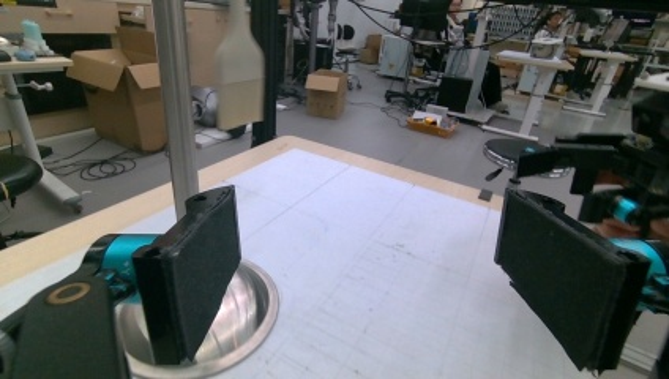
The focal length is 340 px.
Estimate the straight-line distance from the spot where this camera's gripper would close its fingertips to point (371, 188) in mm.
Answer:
465

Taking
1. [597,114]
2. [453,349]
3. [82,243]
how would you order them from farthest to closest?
[597,114] → [82,243] → [453,349]

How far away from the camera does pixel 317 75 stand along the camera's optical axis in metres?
2.994

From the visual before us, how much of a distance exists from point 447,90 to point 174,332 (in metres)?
3.638

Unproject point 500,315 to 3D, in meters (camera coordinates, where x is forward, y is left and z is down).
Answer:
(0.351, -0.171, 0.130)

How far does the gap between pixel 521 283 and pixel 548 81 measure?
3628mm

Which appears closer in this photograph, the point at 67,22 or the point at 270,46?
the point at 270,46

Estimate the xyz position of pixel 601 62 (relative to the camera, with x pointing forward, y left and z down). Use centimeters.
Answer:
(419.8, -330.3, -156.5)

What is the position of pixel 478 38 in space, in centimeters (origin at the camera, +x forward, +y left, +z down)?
(335.9, -142.1, -148.2)

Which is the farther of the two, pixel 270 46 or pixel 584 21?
pixel 584 21

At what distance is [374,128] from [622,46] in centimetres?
381.2

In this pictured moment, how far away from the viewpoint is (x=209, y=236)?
0.079 m

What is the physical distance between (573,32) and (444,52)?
2106mm

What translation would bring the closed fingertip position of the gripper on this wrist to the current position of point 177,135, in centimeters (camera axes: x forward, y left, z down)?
(12.7, 12.0, -4.5)

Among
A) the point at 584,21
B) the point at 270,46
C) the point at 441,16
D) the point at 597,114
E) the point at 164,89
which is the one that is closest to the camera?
the point at 164,89

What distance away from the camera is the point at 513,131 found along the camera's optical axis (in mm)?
3174

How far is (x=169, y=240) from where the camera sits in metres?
0.069

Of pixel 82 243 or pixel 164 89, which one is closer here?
pixel 164 89

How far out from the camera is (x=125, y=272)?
0.235ft

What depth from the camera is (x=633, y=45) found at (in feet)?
14.226

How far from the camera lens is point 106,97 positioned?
6.709 ft

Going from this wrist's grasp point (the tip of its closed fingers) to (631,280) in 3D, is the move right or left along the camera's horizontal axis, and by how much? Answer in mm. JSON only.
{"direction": "right", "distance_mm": 45}

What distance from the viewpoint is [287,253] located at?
407 mm

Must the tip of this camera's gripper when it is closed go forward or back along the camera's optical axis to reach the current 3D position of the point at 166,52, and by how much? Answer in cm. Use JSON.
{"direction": "forward", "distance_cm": 10.1}

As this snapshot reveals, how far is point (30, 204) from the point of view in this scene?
5.033 ft

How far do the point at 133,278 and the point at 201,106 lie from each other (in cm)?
259.7

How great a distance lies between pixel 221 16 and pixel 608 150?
324.3 centimetres
